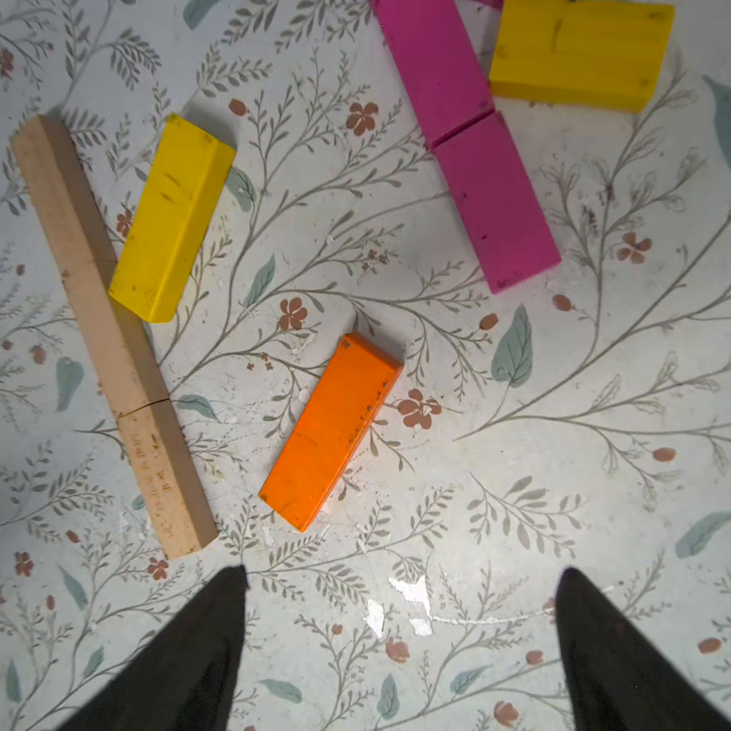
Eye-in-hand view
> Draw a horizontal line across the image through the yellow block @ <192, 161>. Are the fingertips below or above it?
Below.
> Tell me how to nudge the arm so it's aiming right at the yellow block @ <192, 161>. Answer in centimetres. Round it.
Left by 10cm, up by 8cm.
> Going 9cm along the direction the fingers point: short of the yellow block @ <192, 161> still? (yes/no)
Yes.
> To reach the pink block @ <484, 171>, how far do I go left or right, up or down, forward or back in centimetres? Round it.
Right by 3cm, up by 8cm, forward by 11cm.
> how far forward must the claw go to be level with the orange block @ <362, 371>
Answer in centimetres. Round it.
10cm.
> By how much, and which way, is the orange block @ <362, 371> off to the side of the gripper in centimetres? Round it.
Left by 2cm.
